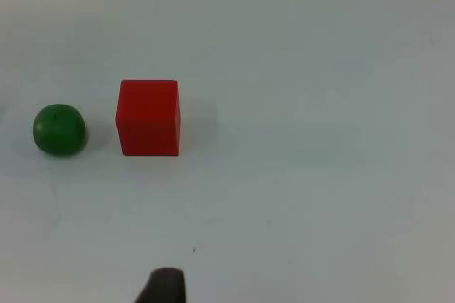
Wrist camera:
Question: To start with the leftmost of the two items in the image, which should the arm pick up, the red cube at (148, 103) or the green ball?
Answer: The green ball

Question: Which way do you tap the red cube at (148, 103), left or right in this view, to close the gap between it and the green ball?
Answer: Left

